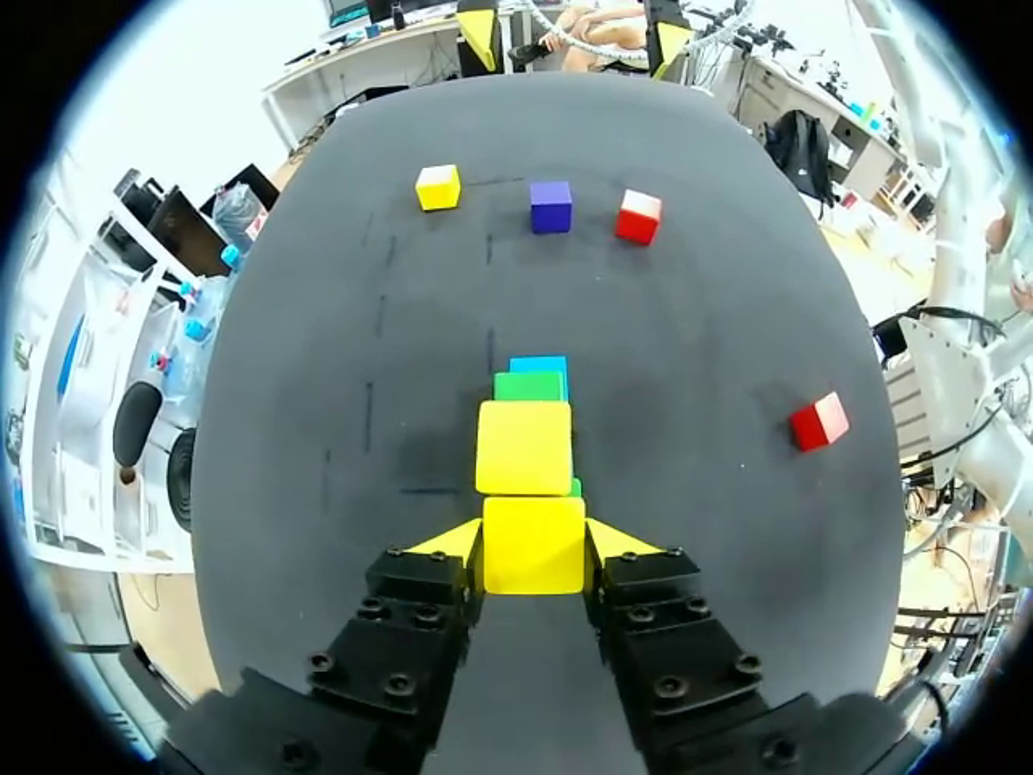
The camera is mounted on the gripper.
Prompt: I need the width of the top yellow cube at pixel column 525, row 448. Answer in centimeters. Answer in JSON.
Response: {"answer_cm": 3.0}

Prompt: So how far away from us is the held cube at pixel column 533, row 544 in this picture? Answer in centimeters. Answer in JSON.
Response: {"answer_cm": 9.8}

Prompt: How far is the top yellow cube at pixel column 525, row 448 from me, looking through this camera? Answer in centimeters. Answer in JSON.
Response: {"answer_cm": 10.6}

